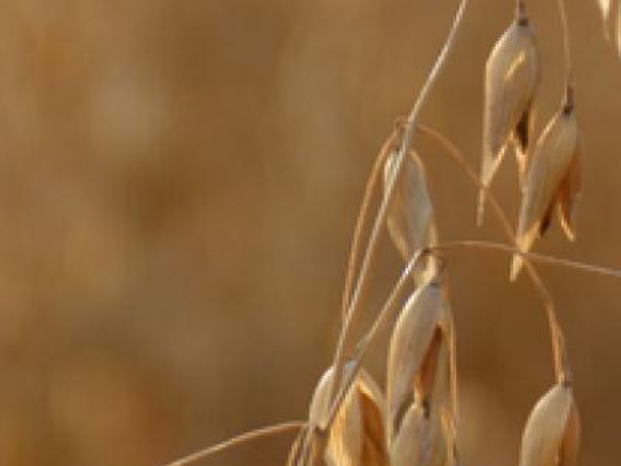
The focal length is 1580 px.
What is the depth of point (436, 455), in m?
0.181
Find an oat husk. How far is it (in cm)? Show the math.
Location: (509, 99)
Edges: (481, 220), (522, 19)
Span in the image = sqrt((522 - 481)^2 + (220 - 19)^2) = 205 px
Actual span: about 2.5 cm
Distance from the camera = focal length * actual span / span in the image = 1580 * 2.5 / 205 = 19.3 cm
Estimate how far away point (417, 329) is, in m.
0.178
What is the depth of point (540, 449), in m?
0.185
